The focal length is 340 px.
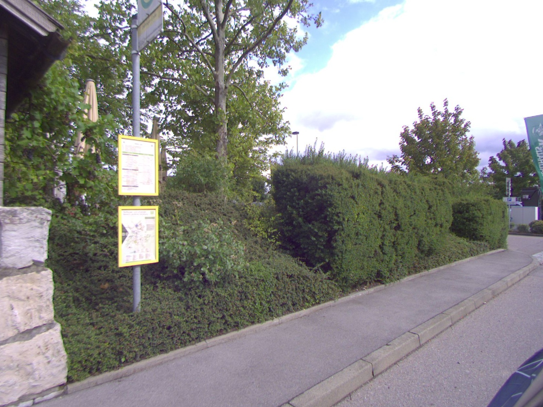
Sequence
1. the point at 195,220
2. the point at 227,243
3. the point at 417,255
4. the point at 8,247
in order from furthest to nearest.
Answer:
1. the point at 417,255
2. the point at 227,243
3. the point at 195,220
4. the point at 8,247

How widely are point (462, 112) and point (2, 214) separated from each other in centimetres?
2394

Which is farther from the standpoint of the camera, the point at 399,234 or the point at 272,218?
the point at 399,234

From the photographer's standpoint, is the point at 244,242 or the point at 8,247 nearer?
the point at 8,247

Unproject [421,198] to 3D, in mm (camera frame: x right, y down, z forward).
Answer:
(2731, -92, 6497)

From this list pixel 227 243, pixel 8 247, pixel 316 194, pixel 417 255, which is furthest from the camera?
pixel 417 255

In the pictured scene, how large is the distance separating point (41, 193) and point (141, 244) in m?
1.78

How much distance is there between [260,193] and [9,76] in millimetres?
3053

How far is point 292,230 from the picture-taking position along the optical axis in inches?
199

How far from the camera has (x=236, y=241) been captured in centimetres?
411

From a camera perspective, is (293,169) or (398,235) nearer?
(293,169)

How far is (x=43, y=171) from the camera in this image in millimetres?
3710

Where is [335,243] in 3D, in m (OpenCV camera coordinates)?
(0.84, 0.50, 4.61)

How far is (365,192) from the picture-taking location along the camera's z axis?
507 cm

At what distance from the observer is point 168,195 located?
453 centimetres

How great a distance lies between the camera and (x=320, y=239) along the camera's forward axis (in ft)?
15.6

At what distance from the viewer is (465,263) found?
8221mm

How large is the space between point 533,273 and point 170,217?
25.6 ft

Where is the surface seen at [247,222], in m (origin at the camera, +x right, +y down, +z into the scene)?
(-0.34, 0.26, 4.85)

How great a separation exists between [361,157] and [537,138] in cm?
1992

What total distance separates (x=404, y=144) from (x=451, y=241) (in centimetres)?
1462

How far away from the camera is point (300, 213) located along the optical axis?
4.86 m

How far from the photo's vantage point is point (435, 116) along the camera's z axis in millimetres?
21524
